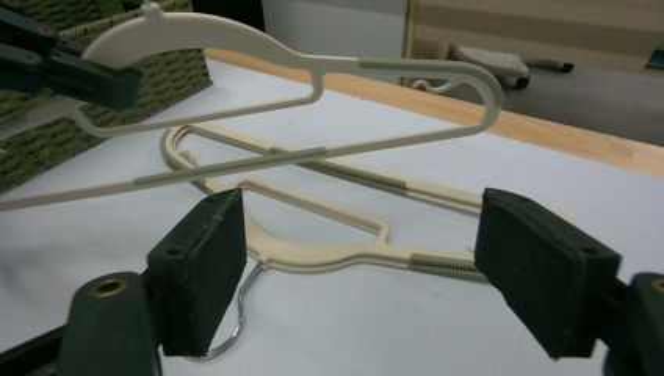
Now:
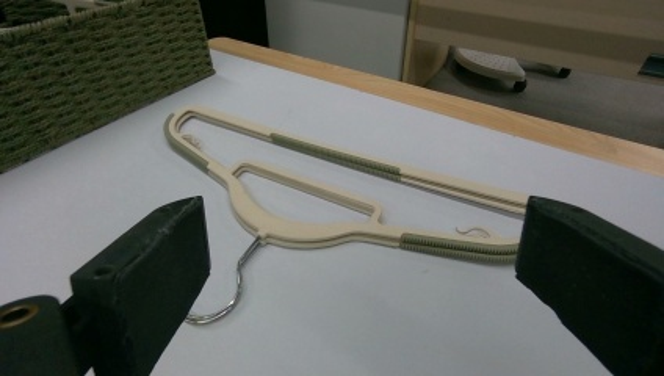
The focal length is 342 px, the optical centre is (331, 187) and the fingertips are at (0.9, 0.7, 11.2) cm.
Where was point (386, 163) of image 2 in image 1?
[392, 177]
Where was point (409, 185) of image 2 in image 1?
[416, 199]
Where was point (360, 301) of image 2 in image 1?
[370, 330]
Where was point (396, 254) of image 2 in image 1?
[406, 276]
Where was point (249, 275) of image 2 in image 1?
[251, 304]
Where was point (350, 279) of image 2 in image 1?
[357, 306]
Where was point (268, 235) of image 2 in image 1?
[270, 259]
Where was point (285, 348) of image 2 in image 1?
out of view
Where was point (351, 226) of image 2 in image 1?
[357, 247]
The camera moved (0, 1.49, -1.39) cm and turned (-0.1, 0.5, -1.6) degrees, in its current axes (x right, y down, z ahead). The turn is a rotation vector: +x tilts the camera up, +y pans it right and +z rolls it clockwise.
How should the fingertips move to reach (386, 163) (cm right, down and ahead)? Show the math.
Match in image 1: (392, 177)
Lens distortion: small
Corrected for the turn = (392, 177) rotated by (0.1, -0.5, 1.6) degrees = (389, 178)
Disparity in y = 178 − 163 = 15 px
Pixels from centre = 178 − 187 = -9 px
Depth = (focal length × move down − pixels from centre × move ahead) / disparity = (342 × 1.49 − (-9) × (-1.39)) / 15 = (509.58 − 12.51) / 15 = 497.07 / 15 = 33.1 cm
Right of the camera = (x − centre x) × depth / focal length = (386 − 331) × 33.1 / 342 = 5.3 cm
Down from the camera = (y − centre y) × depth / focal length = (163 − 187) × 33.1 / 342 = -2.3 cm
Offset = (right, down, depth) − fingertips = (5.3, -2.3, 33.1) − (0.9, 0.7, 11.2) = (4.4, -3.0, 21.9) cm
Is that point where the fingertips would close? no
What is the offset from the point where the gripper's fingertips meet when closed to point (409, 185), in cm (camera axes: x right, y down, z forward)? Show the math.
Match in image 1: (416, 199)
Lens distortion: small
Corrected for the turn = (416, 199) rotated by (0.1, -0.5, 1.6) degrees = (412, 201)
Disparity in y = 201 − 185 = 16 px
Pixels from centre = 201 − 187 = 14 px
Depth = (focal length × move down − pixels from centre × move ahead) / disparity = (342 × 1.49 − 14 × (-1.39)) / 16 = (509.58 − (-19.46)) / 16 = 529.04 / 16 = 33.1 cm
Right of the camera = (x − centre x) × depth / focal length = (409 − 331) × 33.1 / 342 = 7.5 cm
Down from the camera = (y − centre y) × depth / focal length = (185 − 187) × 33.1 / 342 = -0.2 cm
Offset = (right, down, depth) − fingertips = (7.5, -0.2, 33.1) − (0.9, 0.7, 11.2) = (6.6, -0.9, 21.9) cm
Is that point where the fingertips would close? no
